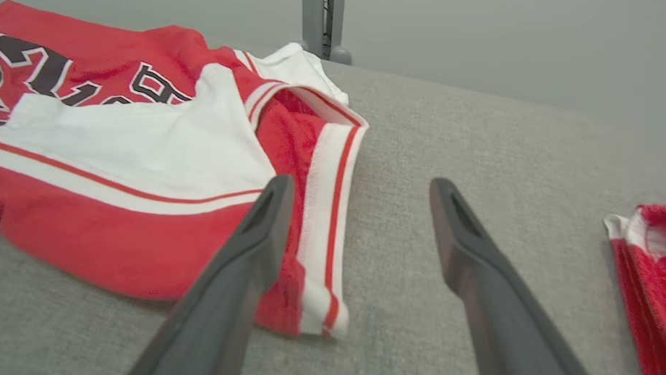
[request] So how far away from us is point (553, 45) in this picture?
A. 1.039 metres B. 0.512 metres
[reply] B.
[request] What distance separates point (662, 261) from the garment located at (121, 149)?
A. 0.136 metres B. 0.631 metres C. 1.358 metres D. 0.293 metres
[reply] D.
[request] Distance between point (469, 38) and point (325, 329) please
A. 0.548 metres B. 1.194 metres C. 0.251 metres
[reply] A.
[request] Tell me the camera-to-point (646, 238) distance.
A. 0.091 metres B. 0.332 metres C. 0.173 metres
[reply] C.
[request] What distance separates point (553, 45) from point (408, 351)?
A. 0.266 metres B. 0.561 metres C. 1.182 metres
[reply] B.
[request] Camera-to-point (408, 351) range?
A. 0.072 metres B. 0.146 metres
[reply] B.
